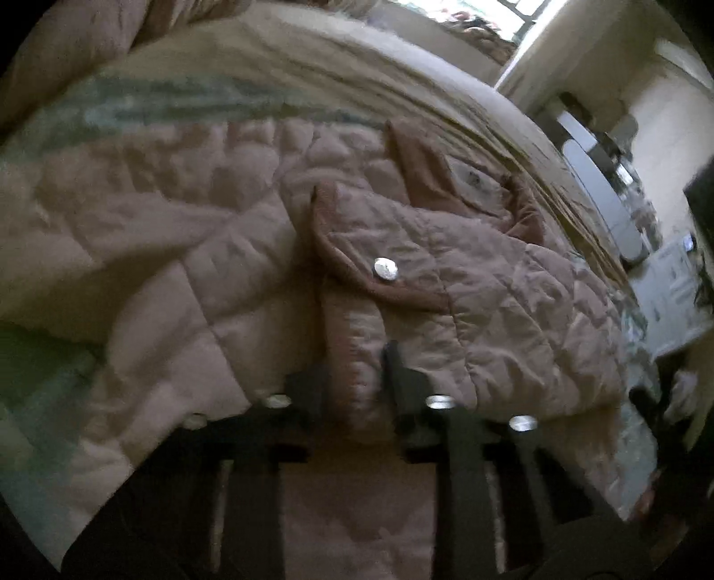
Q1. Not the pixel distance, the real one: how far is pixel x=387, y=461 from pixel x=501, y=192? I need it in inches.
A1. Approximately 12.7 inches

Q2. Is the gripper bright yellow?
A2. No, the gripper is black.

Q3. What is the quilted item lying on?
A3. A bed with rumpled covers

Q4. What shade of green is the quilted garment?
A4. It's not green; it's pale pink

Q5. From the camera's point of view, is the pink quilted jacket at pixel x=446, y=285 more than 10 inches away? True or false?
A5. False

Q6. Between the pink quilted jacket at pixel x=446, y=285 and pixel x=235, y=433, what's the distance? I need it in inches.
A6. Approximately 4.5 inches

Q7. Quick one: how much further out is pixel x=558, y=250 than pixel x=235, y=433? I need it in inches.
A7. Approximately 9.2 inches

